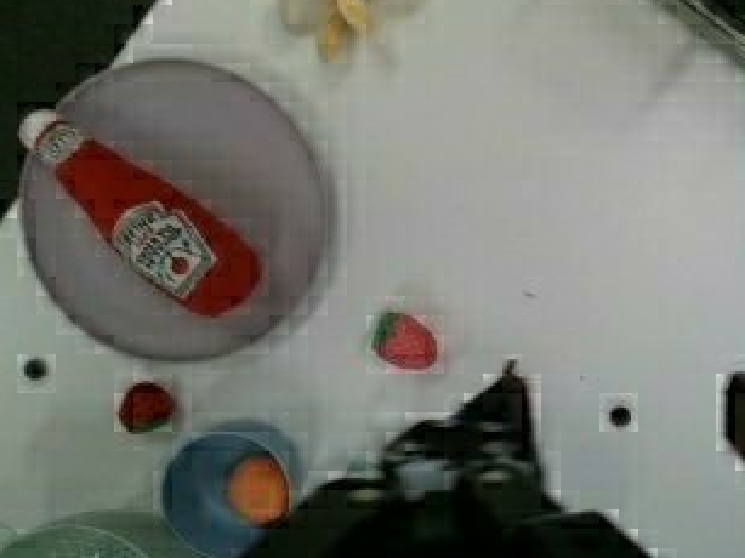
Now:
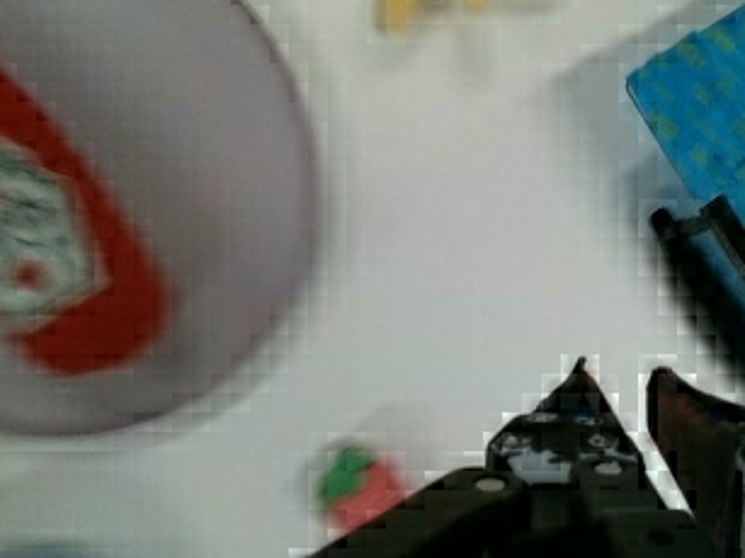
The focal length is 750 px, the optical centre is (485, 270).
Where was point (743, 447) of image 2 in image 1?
on the gripper
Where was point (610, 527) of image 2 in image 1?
on the gripper
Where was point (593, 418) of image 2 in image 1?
on the gripper
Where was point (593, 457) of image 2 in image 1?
on the gripper
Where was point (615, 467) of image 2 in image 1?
on the gripper
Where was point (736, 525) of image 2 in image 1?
on the gripper
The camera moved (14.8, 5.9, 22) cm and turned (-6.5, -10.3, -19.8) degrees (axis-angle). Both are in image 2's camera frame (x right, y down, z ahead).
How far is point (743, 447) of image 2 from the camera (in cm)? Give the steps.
In image 1: it moves with the camera, so can't triangulate
Depth ≈ 12.6 cm
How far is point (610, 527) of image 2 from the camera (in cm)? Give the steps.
In image 1: it moves with the camera, so can't triangulate
Depth ≈ 8.7 cm
